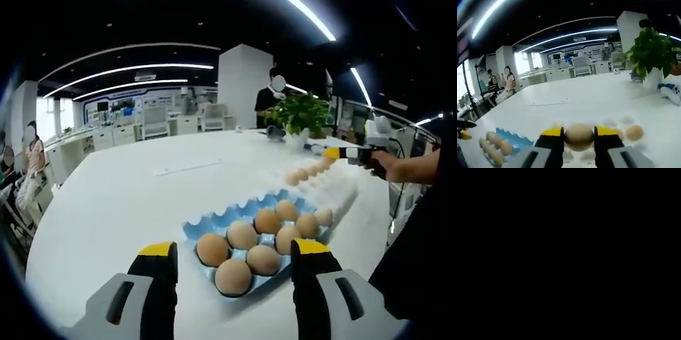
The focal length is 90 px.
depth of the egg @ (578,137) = 9 cm.
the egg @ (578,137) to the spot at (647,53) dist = 44 cm.
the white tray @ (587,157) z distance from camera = 13 cm.
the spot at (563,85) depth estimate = 83 cm.
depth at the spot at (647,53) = 28 cm.
